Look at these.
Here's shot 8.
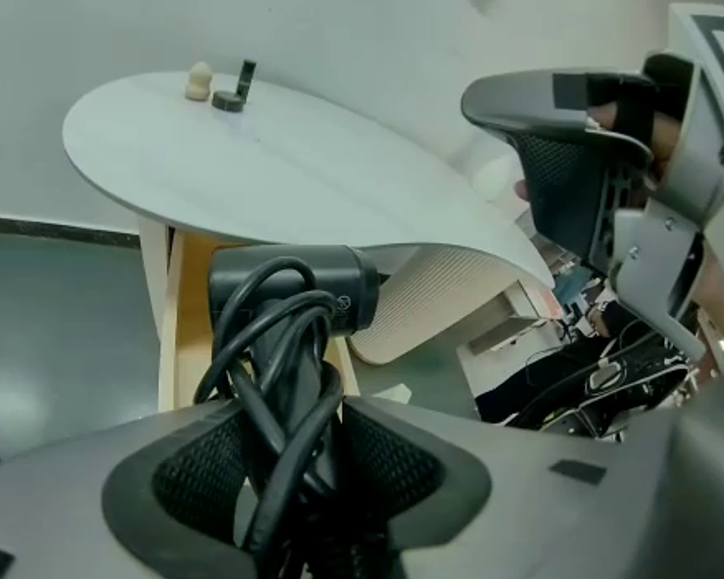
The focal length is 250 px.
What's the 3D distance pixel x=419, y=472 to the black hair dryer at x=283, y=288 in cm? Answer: 10.1
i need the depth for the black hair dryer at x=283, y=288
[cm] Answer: 12.7
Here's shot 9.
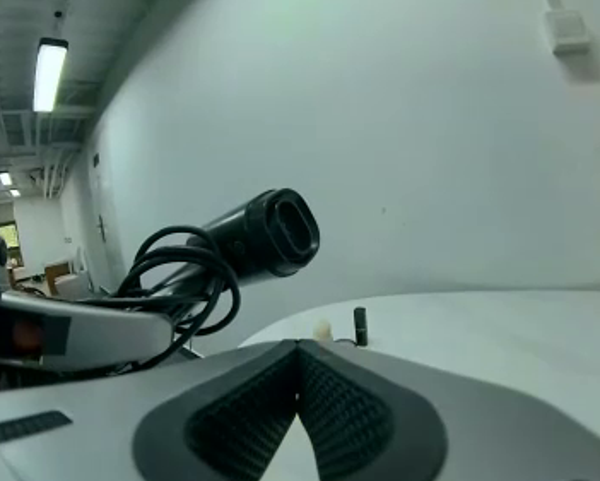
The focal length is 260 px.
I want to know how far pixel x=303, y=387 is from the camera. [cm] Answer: 10.5
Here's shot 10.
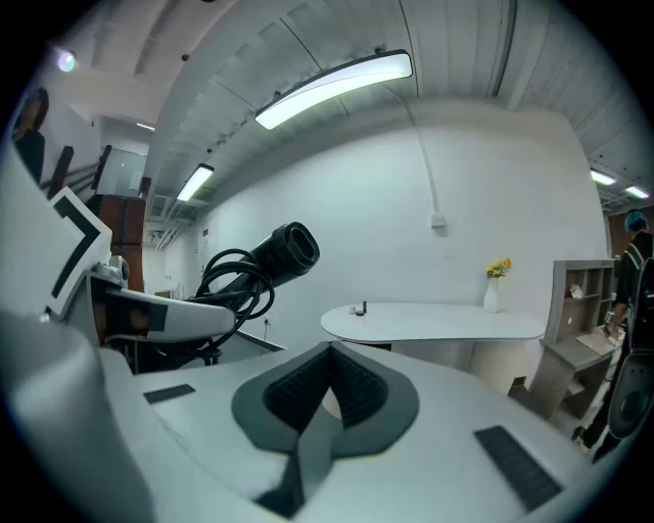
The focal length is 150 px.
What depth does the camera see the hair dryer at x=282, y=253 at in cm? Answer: 16.7
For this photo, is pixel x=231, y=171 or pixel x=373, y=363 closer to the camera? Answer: pixel x=373, y=363
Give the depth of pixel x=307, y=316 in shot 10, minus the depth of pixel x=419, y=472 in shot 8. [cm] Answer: 131.4
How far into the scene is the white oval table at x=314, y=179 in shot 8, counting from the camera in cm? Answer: 27.4
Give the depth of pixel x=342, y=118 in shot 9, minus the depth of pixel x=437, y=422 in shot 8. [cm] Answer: 57.0
